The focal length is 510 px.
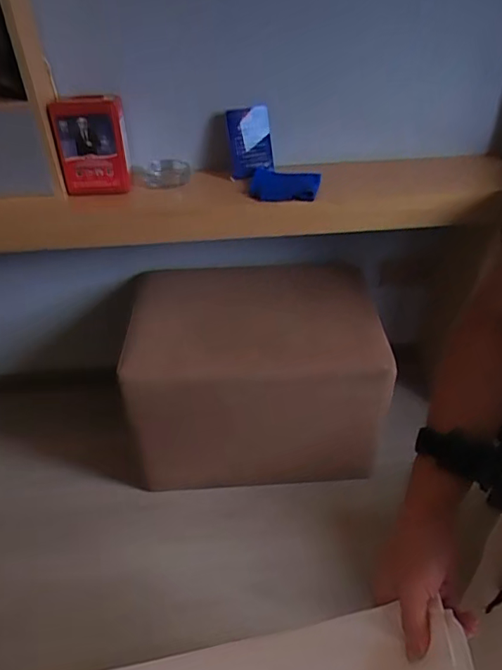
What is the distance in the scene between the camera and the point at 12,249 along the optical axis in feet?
3.72

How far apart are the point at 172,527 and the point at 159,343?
47.3 cm

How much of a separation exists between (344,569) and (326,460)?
0.861 feet

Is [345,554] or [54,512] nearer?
[345,554]

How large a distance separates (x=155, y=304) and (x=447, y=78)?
90.7 centimetres

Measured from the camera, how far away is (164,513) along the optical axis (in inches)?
51.27

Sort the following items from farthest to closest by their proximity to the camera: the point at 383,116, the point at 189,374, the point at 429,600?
the point at 383,116 > the point at 189,374 > the point at 429,600

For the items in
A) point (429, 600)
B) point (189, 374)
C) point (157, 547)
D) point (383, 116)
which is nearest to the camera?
point (429, 600)

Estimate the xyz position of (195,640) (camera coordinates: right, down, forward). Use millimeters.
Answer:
(-124, 680, 1125)

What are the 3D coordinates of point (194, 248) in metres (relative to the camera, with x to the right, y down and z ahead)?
(-0.148, -0.225, 1.317)

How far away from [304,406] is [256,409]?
114 millimetres

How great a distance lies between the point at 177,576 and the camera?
3.966 feet

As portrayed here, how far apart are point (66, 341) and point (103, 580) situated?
29.79 inches

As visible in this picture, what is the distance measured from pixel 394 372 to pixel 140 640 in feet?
2.69

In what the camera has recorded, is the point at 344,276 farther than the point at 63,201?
Yes

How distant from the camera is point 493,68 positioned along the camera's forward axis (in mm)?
1221

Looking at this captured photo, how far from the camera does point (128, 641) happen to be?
1.11m

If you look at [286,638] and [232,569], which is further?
[232,569]

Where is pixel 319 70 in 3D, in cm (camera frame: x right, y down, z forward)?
(16.0, -61.7, 117.8)

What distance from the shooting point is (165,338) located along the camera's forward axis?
126.2 cm

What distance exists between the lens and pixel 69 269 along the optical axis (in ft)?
4.36

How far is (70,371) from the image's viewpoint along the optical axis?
1762mm

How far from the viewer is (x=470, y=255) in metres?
1.33
